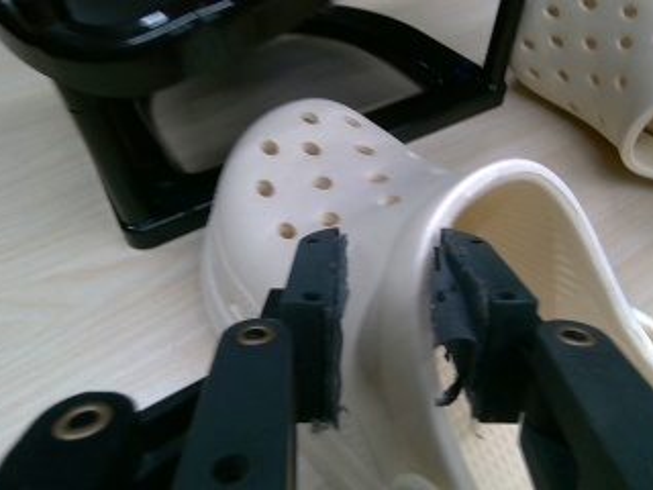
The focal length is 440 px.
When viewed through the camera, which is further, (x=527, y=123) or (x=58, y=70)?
(x=527, y=123)

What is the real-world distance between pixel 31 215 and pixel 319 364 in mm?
240

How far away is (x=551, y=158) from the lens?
0.896ft

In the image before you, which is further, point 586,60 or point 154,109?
point 154,109

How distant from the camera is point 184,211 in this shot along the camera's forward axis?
0.233m

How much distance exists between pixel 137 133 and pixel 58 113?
0.261 ft

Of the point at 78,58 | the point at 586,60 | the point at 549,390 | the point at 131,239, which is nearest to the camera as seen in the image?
the point at 549,390

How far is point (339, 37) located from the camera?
14.92 inches

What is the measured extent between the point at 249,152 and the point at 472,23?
0.330 metres

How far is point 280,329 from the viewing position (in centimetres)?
7.2

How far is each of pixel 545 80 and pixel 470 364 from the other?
0.274 m

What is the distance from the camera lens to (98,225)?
24.5 centimetres

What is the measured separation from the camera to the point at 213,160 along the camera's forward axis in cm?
28.0

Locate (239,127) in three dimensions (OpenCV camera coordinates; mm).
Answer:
(-58, -79, 303)

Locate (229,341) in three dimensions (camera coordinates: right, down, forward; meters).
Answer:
(-0.015, 0.015, 0.070)

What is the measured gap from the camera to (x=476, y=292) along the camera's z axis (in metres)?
0.078

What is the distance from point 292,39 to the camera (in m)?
0.383

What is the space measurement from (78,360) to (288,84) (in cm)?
23.5

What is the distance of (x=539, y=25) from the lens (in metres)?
0.271

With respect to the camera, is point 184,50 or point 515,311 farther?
point 184,50

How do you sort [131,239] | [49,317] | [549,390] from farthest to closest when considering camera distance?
1. [131,239]
2. [49,317]
3. [549,390]

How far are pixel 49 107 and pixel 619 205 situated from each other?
38.0 cm

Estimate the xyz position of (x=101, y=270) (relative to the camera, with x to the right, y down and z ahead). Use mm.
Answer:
(-111, 13, 225)
